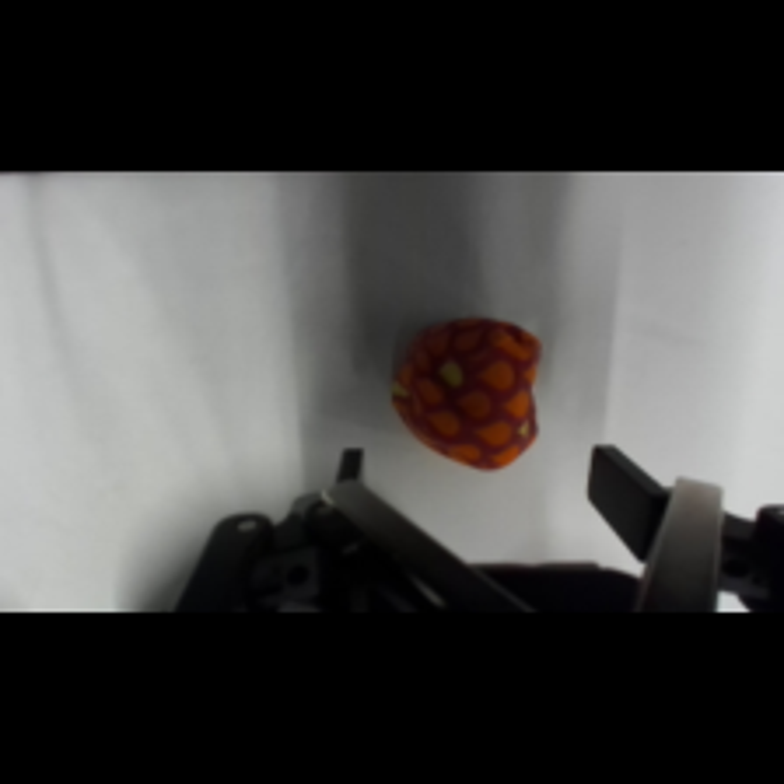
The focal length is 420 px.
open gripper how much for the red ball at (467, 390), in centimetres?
5.6 centimetres

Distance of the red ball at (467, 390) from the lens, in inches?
6.3 inches

